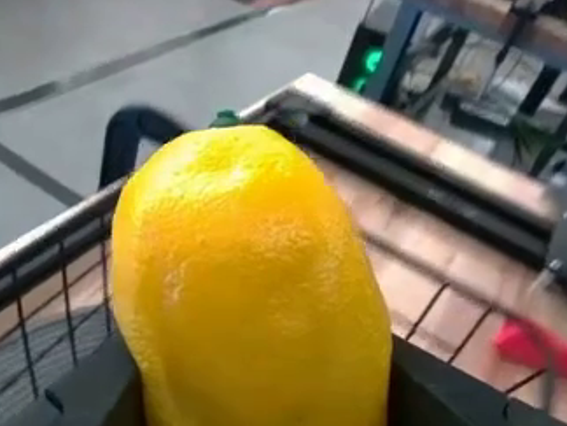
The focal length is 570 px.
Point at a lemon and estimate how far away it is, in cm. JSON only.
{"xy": [251, 323], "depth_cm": 7.9}
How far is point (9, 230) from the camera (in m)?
1.613
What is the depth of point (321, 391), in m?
0.081
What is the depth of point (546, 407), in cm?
40.4
